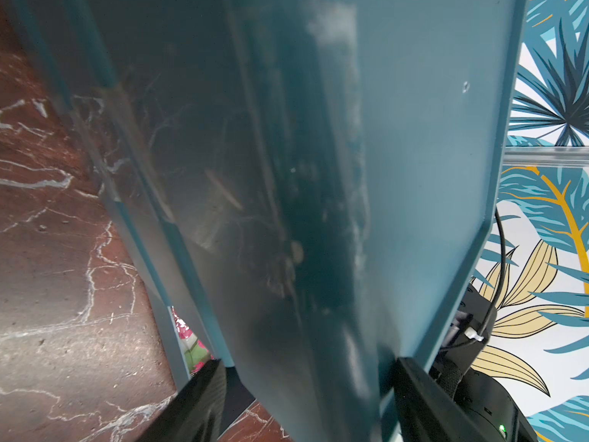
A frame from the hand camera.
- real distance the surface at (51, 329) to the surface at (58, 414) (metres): 0.070
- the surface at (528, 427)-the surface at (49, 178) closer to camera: surface at (49, 178)
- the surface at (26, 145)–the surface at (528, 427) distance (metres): 0.457
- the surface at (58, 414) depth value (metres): 0.213
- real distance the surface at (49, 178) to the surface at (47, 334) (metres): 0.109
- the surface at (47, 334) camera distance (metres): 0.200
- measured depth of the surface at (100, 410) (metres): 0.233
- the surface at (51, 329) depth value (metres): 0.201
